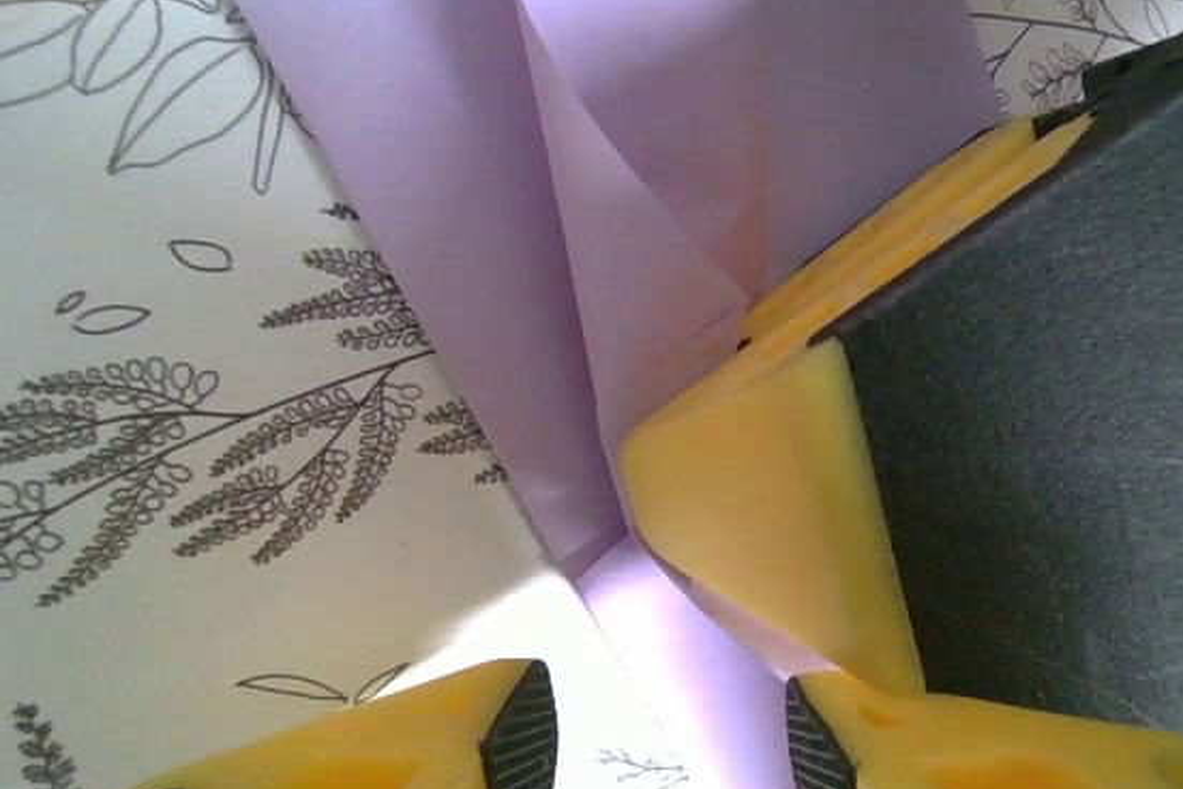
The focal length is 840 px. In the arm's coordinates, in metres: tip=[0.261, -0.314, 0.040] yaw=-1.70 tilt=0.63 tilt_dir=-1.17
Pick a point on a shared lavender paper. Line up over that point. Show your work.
Shared lavender paper: at (596, 99)
Going straight down, the gripper lands at: (709, 695)
Gap right in the picture ≈ -0.001 m
Gap up in the picture ≈ 0.067 m
Picture right, in the arm's axes = (cos(yaw), sin(yaw)) = (cos(-1.70), sin(-1.70)) = (-0.129, -0.992)
Picture up, in the arm's axes = (-sin(yaw), cos(yaw)) = (0.992, -0.129)
Move = gap right × picture right + gap up × picture up = -0.001 × (-0.129, -0.992) + 0.067 × (0.992, -0.129) = (0.067, -0.008) m
Goal = tip + move = (0.261, -0.314) + (0.067, -0.008) = (0.328, -0.322) m
Distance to move = √(0.067² + (-0.008)²) = 0.067 m
Already lined up (within 0.02 m)? 0.067 ≥ 0.02, so no
